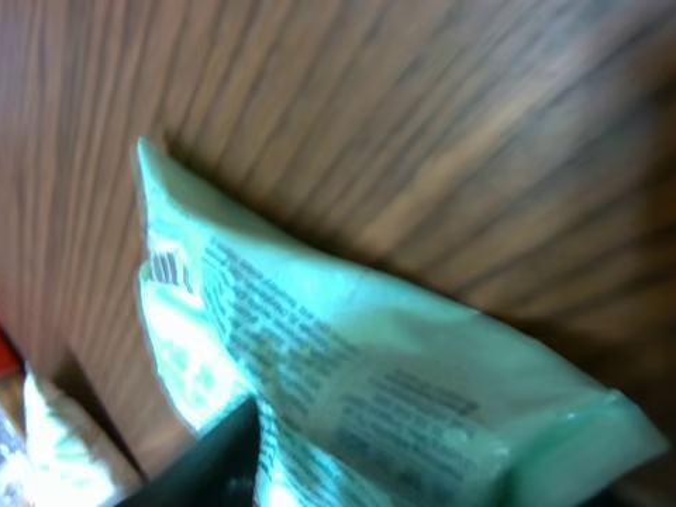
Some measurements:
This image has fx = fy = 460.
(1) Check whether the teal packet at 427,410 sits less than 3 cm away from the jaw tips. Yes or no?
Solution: yes
